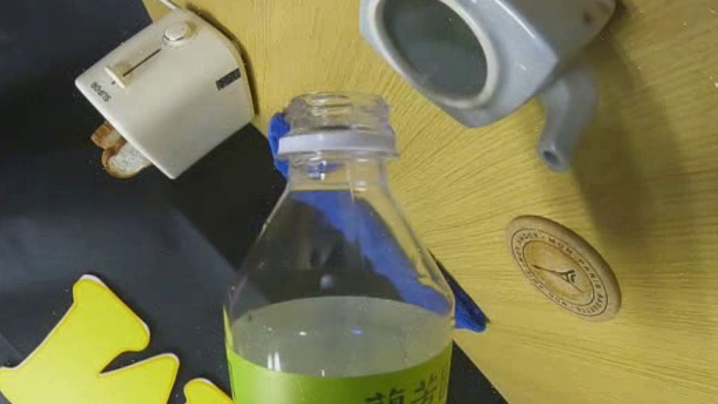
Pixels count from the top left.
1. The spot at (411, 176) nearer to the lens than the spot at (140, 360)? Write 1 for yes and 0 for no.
1
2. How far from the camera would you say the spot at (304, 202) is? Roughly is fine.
Roughly 4 in.
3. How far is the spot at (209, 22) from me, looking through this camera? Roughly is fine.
Roughly 19 in.
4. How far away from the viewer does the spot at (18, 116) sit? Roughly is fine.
Roughly 21 in.
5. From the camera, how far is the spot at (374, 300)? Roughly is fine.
Roughly 4 in.
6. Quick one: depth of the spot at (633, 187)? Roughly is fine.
Roughly 8 in.
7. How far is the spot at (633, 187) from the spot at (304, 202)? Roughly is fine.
Roughly 7 in.
